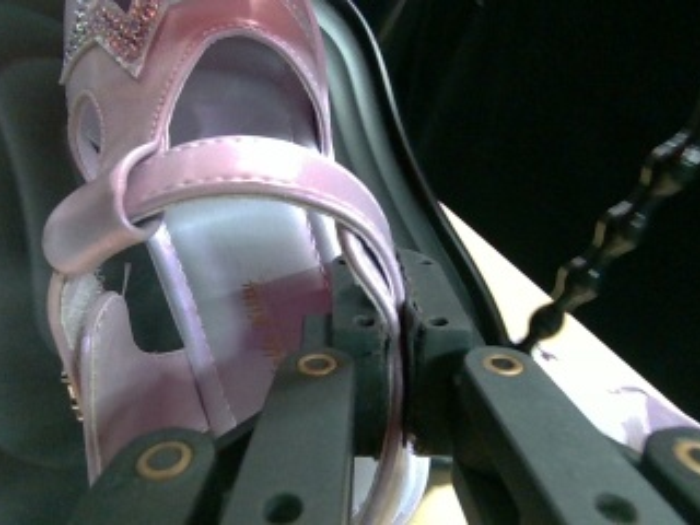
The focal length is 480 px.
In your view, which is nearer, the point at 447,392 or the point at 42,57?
the point at 447,392

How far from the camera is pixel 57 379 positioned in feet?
0.516

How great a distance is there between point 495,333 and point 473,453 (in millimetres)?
186

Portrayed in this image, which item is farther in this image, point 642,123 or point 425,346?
point 642,123

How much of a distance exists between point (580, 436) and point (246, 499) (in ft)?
0.134

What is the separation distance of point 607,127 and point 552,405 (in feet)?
2.961

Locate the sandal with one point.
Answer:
(230, 252)

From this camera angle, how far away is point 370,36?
0.295 meters

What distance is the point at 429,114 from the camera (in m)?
1.290

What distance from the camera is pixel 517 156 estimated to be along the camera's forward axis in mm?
1019

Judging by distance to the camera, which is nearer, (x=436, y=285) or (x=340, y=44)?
(x=436, y=285)

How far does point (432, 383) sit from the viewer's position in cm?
8.3

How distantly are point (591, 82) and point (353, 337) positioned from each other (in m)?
0.937

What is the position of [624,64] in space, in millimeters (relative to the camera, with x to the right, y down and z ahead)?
(450, -325, 791)

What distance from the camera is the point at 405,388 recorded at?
0.089 metres

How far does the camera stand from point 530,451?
0.056 meters

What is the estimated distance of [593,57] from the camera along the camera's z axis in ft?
2.753

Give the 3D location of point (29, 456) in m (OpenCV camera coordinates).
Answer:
(-0.104, 0.063, 0.149)
